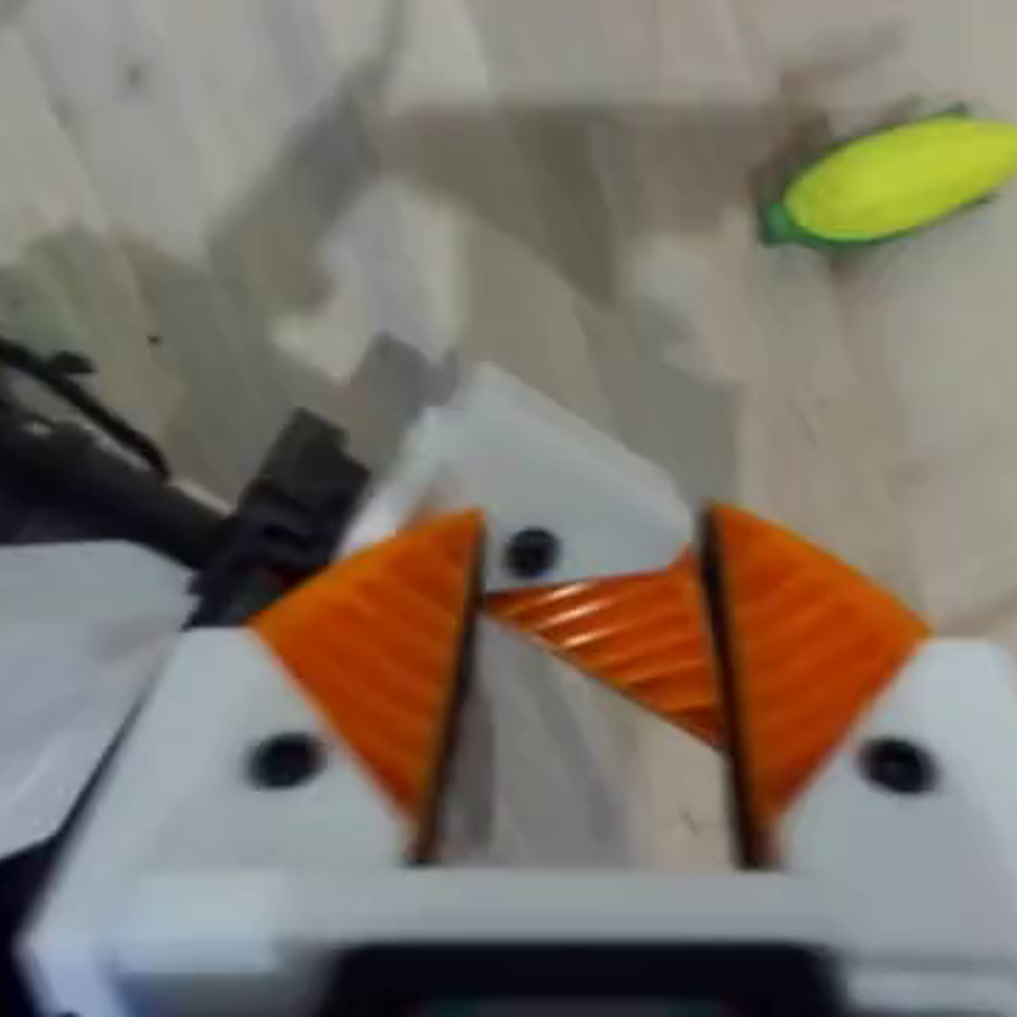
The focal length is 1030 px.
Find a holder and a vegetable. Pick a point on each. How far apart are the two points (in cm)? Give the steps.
Holder: pixel (512, 481), depth ~ 19.5 cm
Vegetable: pixel (894, 176), depth ~ 33.5 cm
Difference across the image ~ 15.4 cm
Depth difference = 33.5 - 19.5 = 14.0 cm
Straight-line distance = sqrt(difference across the image**2 + depth difference**2) = sqrt(15.4**2 + 14.0**2) = 20.8 cm
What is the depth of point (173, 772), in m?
0.121
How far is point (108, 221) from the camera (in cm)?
35.2
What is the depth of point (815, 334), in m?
0.380
